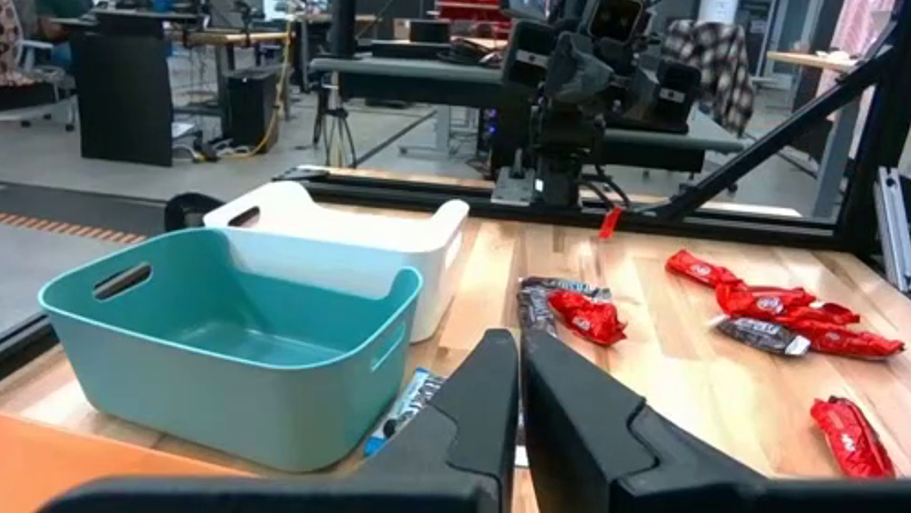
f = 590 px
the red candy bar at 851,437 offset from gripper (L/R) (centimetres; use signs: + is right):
22.2
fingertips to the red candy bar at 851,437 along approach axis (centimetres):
19.7
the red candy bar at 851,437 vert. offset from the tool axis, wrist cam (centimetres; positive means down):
17.1
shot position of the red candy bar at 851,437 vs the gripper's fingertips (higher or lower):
lower
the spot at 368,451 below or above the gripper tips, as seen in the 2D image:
below
